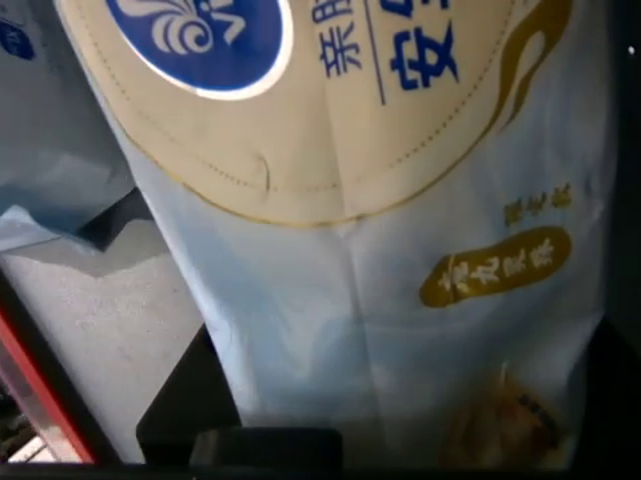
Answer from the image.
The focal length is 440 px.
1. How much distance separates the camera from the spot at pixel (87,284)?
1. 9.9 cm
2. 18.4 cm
2. 18.4 cm
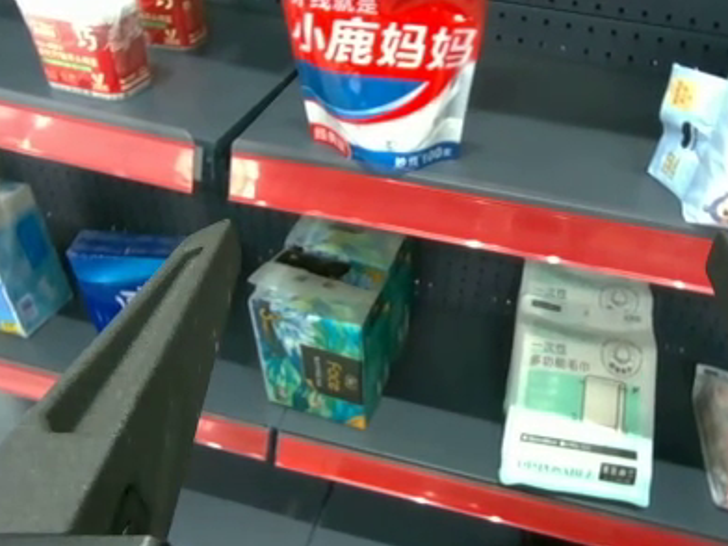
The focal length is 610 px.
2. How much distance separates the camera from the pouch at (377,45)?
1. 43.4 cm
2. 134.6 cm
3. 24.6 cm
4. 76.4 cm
1. 43.4 cm
